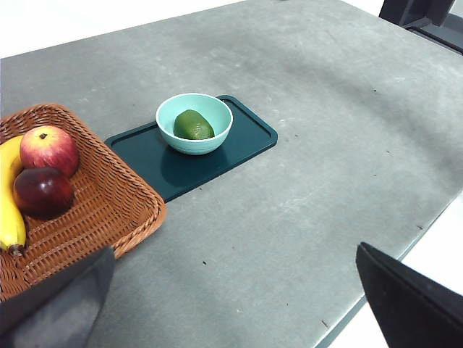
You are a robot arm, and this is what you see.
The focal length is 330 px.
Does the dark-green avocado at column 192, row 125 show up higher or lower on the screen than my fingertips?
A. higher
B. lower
A.
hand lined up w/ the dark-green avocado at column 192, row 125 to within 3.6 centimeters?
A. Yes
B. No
B.
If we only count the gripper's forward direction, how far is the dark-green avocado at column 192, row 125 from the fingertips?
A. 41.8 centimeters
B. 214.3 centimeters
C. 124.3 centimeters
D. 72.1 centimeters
A.
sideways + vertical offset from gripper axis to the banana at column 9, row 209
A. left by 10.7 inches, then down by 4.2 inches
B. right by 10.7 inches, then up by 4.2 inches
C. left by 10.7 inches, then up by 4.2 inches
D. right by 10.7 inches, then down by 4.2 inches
A.
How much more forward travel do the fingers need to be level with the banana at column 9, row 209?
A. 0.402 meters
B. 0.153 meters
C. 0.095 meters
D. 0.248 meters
D.
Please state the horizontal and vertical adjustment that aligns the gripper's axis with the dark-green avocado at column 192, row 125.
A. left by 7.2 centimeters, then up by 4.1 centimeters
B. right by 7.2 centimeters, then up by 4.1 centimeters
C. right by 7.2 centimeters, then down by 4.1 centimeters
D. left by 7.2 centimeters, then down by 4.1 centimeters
D.
